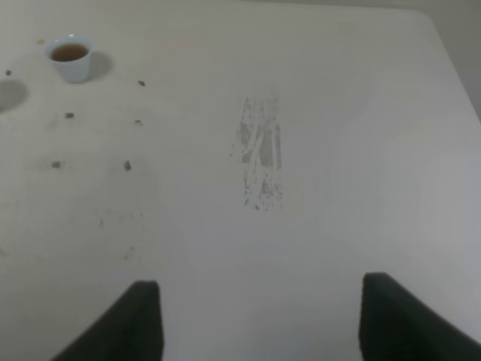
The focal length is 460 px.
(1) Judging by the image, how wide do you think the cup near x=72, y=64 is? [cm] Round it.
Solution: Roughly 5 cm.
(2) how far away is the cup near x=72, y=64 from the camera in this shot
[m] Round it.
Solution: Roughly 0.52 m.
